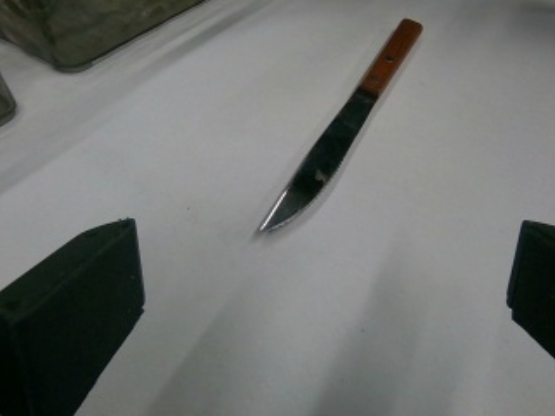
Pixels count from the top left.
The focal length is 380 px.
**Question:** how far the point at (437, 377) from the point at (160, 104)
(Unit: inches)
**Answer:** 6.6 in

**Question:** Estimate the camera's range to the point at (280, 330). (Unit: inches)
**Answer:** 5.0 in

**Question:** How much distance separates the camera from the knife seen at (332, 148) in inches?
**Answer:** 7.1 in

